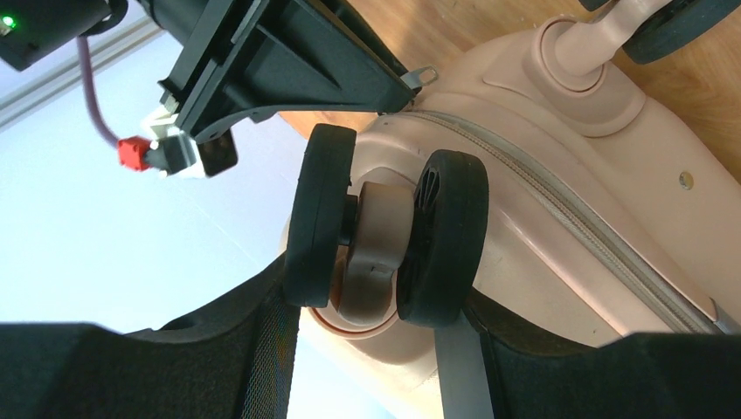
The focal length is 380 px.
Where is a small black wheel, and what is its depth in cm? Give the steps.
Location: (436, 275)
Opposite edges: (426, 326), (463, 152)
Size in pixels = sqrt((463 - 426)^2 + (326 - 152)^2) = 178 px
True size ≈ 4.8 cm
Depth = focal length * true size / size in pixels = 380 * 4.8 / 178 = 10.2 cm
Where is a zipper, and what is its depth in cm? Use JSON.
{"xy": [477, 133], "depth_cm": 18.3}
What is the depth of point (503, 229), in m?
0.163
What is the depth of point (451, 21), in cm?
31.9
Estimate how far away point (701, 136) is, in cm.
24.8
